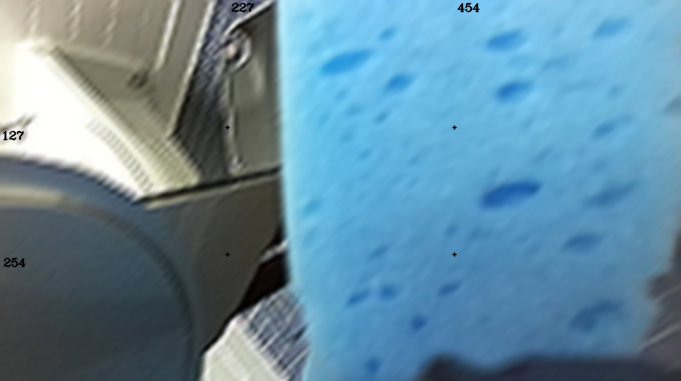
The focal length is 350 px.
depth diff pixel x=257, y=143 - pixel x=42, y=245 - 517 mm.
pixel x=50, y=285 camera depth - 108 mm.
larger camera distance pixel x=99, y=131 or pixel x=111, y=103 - Pixel x=111, y=103.
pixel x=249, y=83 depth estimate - 624 mm.
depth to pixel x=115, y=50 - 872 mm.
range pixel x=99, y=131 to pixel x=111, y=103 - 206 mm.
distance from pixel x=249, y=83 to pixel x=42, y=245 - 564 mm.
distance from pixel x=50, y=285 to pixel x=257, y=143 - 527 mm.
